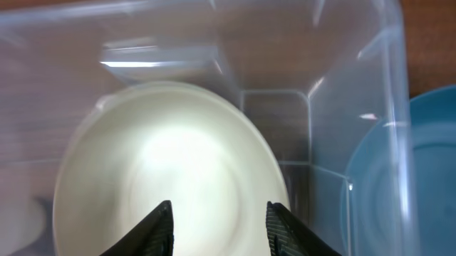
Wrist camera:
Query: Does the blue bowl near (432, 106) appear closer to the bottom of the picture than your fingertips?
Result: no
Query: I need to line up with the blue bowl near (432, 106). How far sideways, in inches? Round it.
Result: right: 7 in
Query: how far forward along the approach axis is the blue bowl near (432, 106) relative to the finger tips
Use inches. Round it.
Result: 5 in
